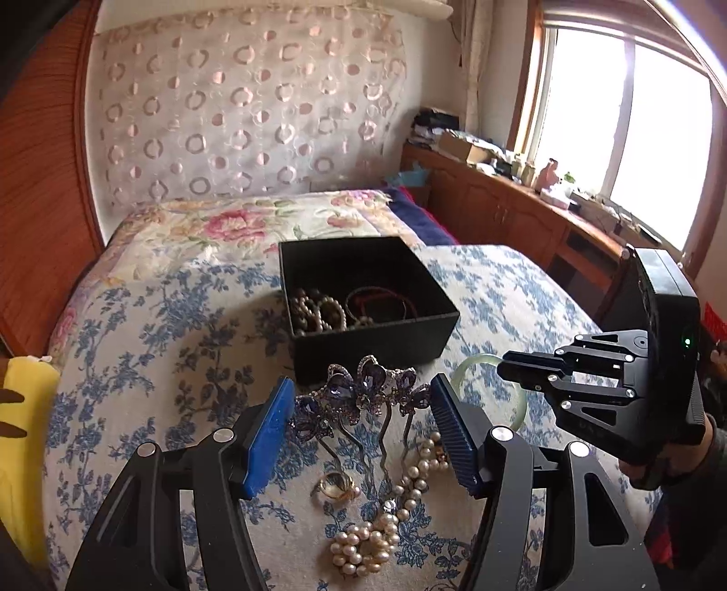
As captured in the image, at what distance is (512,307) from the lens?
321mm

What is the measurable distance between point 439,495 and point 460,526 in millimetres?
28

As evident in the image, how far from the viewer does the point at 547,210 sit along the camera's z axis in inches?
42.80

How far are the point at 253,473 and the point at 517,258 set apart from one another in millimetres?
497

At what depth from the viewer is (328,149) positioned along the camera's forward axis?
1830 mm

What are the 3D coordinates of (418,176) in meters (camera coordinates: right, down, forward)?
(0.384, -0.927, 1.773)

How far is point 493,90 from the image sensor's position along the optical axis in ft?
4.73

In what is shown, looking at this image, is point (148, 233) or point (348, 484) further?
point (148, 233)

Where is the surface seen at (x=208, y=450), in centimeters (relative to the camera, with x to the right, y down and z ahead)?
(-4.4, 4.0, 6.3)

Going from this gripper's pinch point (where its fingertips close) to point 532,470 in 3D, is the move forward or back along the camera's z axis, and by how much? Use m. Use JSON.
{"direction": "back", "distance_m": 0.074}

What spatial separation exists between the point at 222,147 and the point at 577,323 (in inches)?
82.06

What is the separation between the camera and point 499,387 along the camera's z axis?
22.7 cm

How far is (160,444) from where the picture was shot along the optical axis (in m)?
0.14

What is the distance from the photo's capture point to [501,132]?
5.106 feet

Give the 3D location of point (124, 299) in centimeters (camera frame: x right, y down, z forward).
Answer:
(-28.7, -1.2, 24.5)

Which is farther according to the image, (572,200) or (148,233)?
(572,200)

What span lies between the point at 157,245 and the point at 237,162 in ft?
3.75

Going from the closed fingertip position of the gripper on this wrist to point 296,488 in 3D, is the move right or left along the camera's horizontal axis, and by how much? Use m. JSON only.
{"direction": "left", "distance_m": 0.042}

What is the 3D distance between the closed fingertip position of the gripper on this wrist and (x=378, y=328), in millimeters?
61

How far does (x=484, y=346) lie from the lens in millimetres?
264

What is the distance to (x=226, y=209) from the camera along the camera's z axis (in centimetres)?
111.9

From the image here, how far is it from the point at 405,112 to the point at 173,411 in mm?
2385

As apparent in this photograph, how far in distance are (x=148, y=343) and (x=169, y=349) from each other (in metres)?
0.03

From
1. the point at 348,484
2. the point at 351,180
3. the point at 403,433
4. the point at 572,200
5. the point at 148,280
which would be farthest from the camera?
the point at 351,180

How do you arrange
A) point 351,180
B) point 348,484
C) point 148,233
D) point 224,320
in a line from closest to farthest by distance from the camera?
point 348,484 < point 224,320 < point 148,233 < point 351,180

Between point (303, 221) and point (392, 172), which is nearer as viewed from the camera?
point (303, 221)

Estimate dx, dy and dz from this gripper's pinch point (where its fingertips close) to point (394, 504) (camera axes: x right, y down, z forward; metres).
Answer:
(0.020, 0.089, 0.014)
